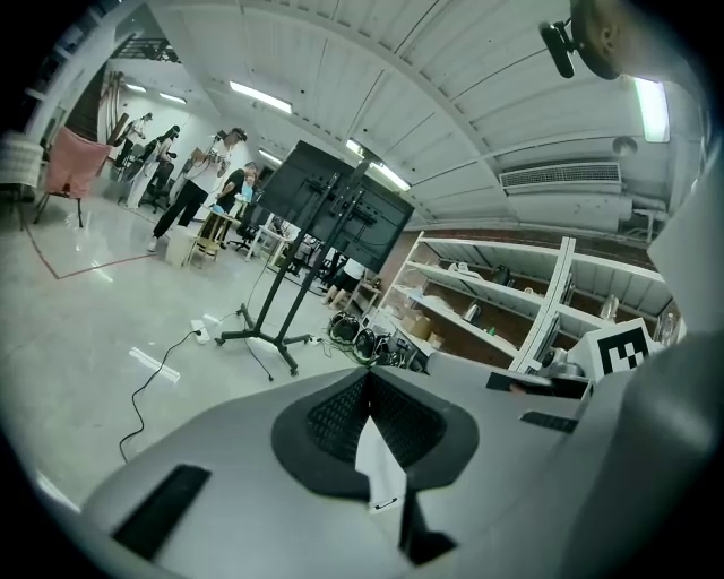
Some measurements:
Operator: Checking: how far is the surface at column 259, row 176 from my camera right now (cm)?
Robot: 462.5 cm.
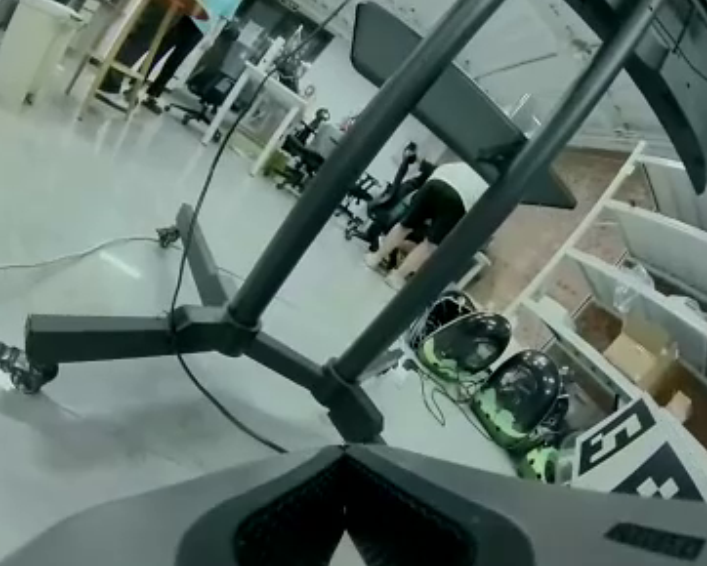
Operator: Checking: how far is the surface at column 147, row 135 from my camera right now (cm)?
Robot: 139.1 cm.
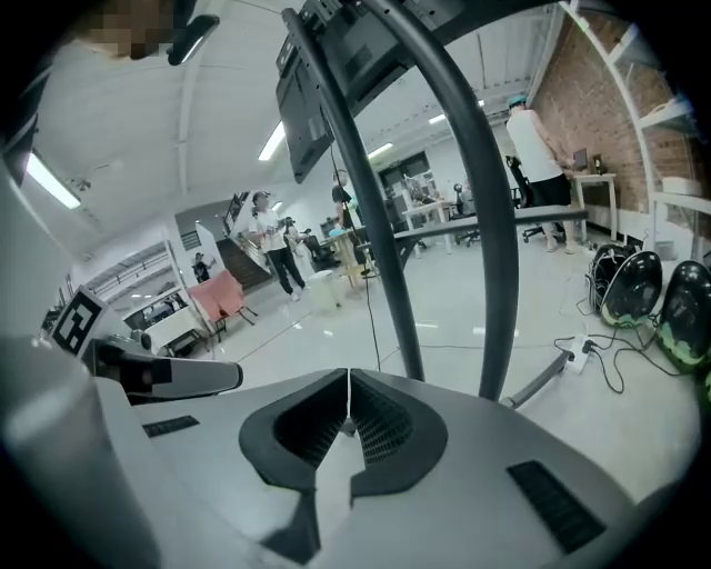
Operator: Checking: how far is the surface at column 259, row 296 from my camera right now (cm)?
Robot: 337.9 cm.
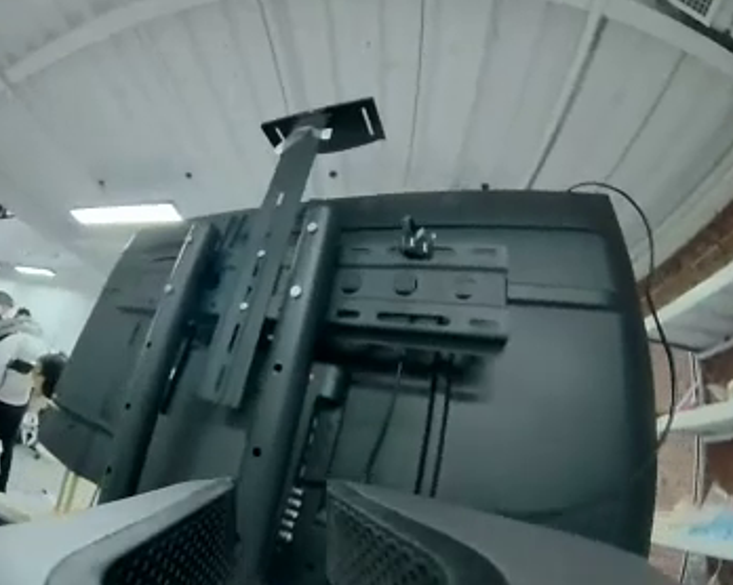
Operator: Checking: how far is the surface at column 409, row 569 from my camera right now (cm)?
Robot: 6.2 cm.
